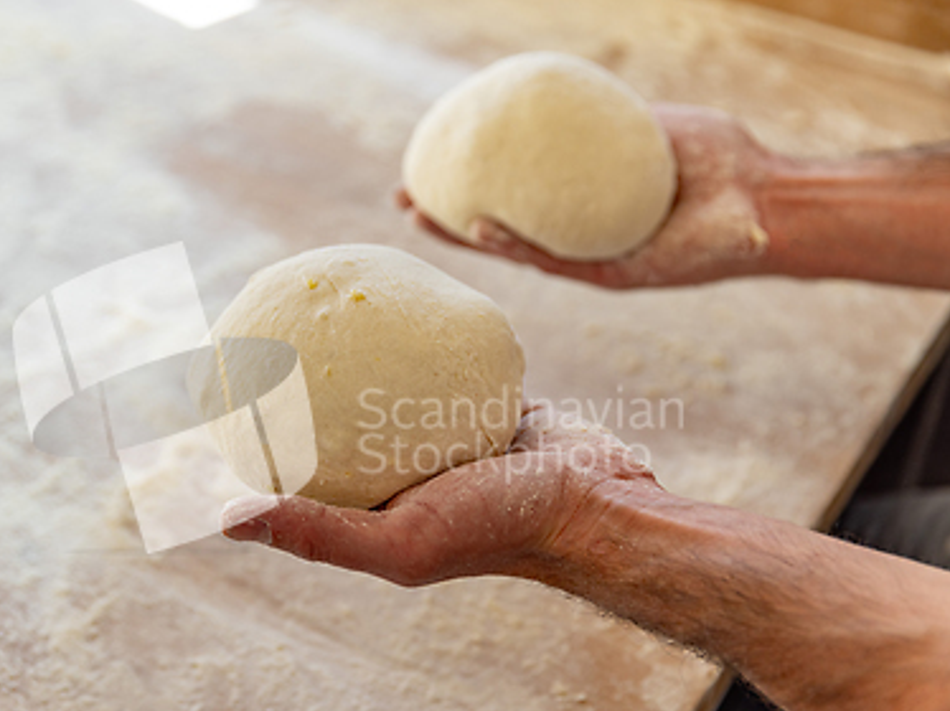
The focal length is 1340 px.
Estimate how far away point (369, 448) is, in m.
0.570
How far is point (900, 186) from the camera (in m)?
0.798
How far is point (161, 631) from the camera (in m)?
0.637
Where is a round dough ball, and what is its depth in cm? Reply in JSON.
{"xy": [377, 369], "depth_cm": 56.4}
